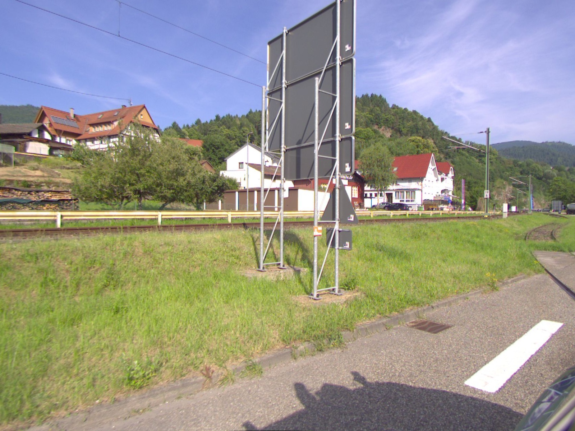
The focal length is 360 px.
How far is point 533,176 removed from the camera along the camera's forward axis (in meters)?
70.9

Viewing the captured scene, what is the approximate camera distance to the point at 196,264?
6.27m

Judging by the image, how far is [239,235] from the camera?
26.3 feet

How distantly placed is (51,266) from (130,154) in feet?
72.5

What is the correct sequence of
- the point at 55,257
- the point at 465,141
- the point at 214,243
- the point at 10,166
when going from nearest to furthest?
the point at 55,257 < the point at 214,243 < the point at 465,141 < the point at 10,166

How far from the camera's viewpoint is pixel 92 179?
22682 mm

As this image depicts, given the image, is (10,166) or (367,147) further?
(367,147)

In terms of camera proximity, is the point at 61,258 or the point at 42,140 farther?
the point at 42,140

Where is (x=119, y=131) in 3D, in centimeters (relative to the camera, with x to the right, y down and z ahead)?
(-1109, -531, 2301)

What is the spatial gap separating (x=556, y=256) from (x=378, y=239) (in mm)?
8031

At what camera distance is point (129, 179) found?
22.9 meters

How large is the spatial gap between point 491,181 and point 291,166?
2944 cm

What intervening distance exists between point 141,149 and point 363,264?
66.3ft

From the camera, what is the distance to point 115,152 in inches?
946

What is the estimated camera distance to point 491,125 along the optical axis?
30804 mm

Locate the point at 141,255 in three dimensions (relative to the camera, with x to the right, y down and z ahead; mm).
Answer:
(-2456, 639, 5891)

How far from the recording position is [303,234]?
31.2 ft

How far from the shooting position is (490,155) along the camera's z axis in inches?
1216

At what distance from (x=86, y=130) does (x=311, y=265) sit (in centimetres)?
7104

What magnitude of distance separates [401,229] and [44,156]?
4226 centimetres

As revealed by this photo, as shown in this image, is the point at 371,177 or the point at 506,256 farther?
the point at 371,177

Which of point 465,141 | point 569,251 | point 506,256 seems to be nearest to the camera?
point 506,256

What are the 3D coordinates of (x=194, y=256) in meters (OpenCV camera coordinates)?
(-1.70, 0.72, 6.43)
